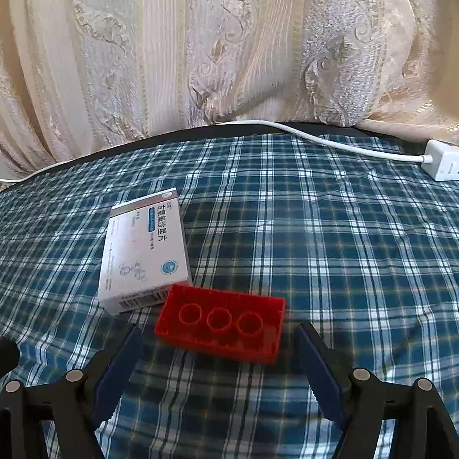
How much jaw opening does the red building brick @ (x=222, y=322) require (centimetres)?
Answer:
3.4 centimetres
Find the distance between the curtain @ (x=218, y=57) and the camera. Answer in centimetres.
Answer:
22.6 centimetres
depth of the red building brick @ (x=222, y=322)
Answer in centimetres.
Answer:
12.0 centimetres
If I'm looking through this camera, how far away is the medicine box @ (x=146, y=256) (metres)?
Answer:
0.156 metres
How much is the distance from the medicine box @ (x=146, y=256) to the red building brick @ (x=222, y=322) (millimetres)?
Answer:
70 millimetres
